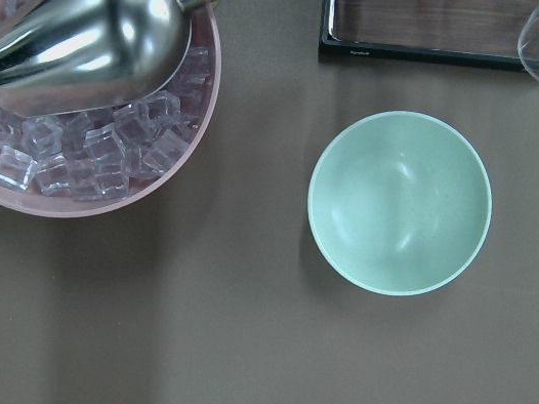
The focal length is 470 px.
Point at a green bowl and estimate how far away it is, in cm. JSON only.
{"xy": [401, 190], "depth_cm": 39.5}
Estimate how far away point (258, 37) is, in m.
0.402
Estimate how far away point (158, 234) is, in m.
0.398
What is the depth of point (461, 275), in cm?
40.6
